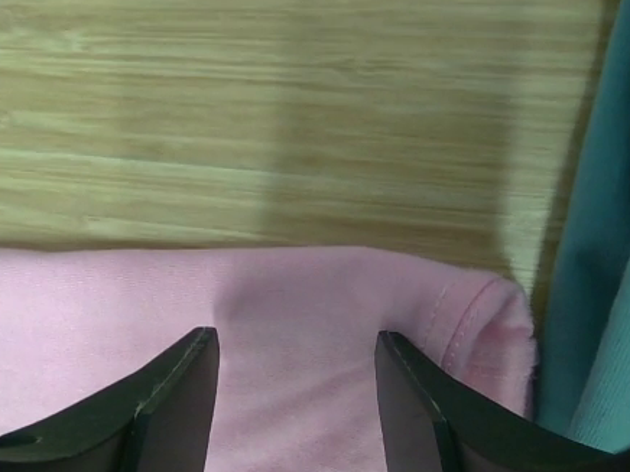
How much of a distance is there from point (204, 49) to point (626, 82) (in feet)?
0.326

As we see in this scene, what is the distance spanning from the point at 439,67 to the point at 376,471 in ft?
0.358

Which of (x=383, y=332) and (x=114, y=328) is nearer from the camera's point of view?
(x=383, y=332)

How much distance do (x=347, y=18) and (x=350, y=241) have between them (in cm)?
5.5

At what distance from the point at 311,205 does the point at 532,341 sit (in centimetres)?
6.6

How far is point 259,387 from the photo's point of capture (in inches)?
6.33

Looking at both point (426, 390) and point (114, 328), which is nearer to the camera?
point (426, 390)

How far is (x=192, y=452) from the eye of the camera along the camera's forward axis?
0.379 feet

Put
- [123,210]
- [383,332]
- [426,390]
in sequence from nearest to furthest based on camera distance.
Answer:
[426,390] → [383,332] → [123,210]

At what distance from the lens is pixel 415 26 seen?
0.452ft

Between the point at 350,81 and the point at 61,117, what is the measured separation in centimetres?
8.3

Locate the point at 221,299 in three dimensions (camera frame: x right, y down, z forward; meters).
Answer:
(-0.026, 0.018, 0.159)

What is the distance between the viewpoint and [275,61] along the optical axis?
14.6cm

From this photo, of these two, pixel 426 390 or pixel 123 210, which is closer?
pixel 426 390

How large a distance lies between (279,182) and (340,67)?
1.30 inches

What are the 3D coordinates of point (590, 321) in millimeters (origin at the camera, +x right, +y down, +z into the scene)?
(63, 20, 130)

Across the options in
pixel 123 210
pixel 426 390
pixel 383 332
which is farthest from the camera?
pixel 123 210

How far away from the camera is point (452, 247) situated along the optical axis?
14.6 cm

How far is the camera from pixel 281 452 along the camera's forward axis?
0.162 m

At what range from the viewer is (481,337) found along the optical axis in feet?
0.464

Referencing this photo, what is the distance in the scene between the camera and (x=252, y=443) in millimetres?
164

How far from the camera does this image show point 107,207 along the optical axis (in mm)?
164

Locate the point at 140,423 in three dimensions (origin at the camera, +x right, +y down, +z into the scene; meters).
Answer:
(-0.026, 0.028, 0.082)
